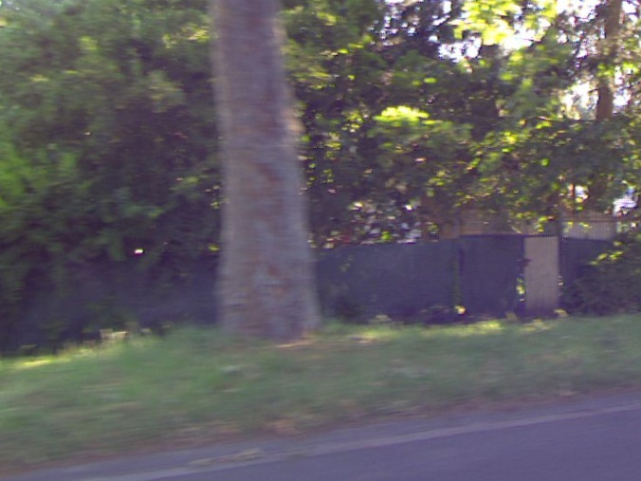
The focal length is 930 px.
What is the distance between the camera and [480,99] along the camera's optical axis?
17451 millimetres

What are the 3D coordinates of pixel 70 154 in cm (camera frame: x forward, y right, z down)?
(1272, -334, -113)

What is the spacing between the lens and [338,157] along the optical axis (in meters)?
14.1

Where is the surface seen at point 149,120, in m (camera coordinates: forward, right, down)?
(13.10, -2.37, -1.62)

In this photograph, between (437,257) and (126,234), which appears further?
(437,257)

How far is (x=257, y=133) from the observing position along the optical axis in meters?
7.27

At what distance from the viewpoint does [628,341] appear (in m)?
7.83

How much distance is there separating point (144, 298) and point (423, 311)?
15.9 feet

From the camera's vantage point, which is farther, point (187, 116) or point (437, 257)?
point (437, 257)

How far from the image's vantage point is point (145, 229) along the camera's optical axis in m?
13.4

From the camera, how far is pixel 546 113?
17.3 meters

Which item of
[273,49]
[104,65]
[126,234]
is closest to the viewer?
[273,49]

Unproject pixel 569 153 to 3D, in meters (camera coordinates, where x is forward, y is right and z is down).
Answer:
(16.26, 4.42, -1.48)

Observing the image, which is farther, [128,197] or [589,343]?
[128,197]

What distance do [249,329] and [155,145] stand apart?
634cm

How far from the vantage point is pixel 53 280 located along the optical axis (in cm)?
1297

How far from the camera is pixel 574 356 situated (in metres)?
6.84

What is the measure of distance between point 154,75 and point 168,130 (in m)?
1.53

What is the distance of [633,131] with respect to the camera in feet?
56.6

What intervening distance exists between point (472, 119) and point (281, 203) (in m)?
10.0

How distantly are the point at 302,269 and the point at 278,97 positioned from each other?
136 cm

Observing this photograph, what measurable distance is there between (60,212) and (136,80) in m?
1.93

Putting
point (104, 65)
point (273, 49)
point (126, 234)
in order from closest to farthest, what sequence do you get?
point (273, 49) → point (104, 65) → point (126, 234)
